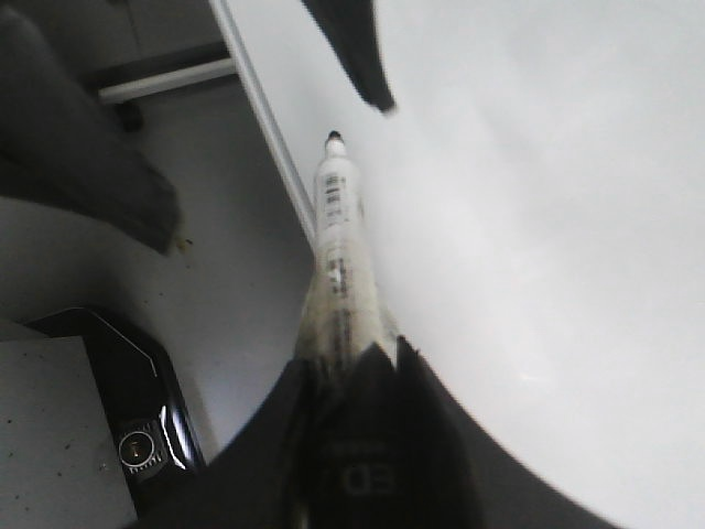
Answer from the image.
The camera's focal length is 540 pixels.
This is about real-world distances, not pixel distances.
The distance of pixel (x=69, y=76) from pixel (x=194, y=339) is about 960 millimetres.
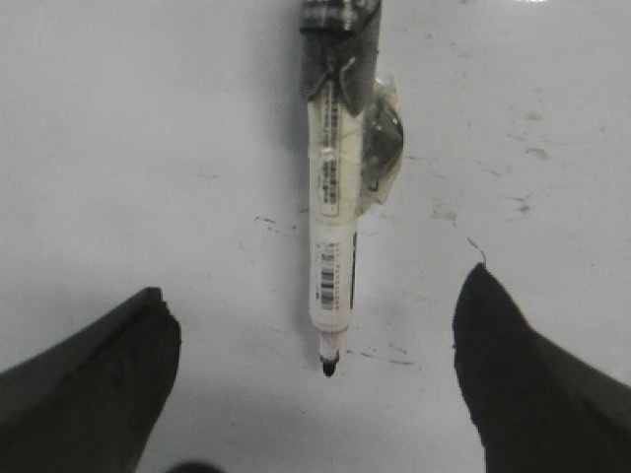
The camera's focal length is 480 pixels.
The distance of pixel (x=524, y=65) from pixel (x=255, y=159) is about 90 millimetres.
